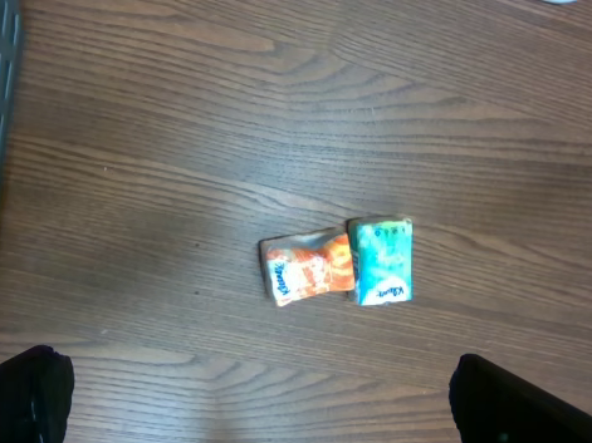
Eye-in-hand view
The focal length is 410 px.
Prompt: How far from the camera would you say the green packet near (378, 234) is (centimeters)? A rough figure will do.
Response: 35

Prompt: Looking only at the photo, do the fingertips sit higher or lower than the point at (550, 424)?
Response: higher

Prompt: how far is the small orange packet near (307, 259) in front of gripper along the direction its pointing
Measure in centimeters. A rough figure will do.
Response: 22

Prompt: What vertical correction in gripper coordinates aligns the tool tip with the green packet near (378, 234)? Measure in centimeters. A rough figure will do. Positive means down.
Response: +9

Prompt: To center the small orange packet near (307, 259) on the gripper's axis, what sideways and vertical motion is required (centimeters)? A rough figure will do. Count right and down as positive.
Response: +4, +10

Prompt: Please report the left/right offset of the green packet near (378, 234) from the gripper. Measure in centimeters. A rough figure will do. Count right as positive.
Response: +10

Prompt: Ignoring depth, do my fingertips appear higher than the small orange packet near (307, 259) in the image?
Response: no

